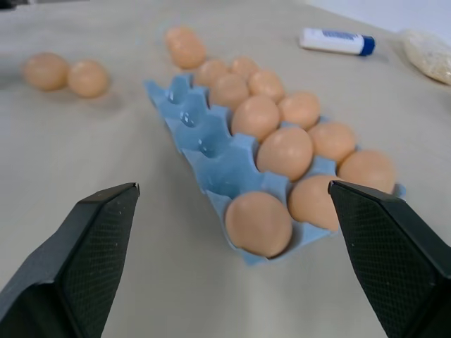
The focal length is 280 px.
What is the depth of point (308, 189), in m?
0.197
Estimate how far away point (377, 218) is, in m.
0.073
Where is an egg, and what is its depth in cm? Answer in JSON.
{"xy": [258, 228], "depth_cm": 17.6}
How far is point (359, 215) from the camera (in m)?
0.082
